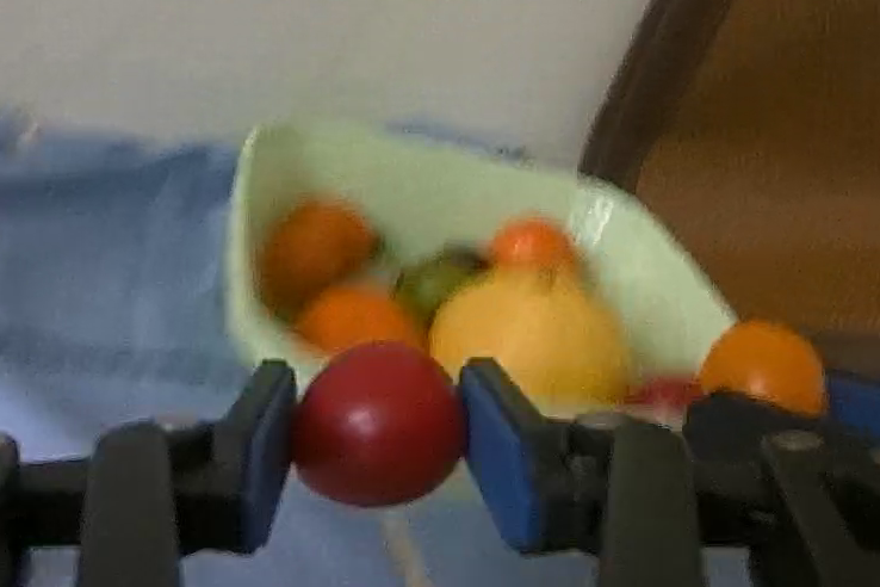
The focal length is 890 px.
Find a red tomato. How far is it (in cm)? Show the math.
Location: (377, 424)
Edges: (379, 341), (379, 506)
Apparent size = 506 - 341 = 165 px
Physical size ≈ 2.8 cm
Distance from the camera = focal length × physical size / apparent size = 890 × 2.8 / 165 = 15.1 cm
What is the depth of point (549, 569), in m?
0.24
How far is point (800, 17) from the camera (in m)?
0.41
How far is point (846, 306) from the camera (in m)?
0.44
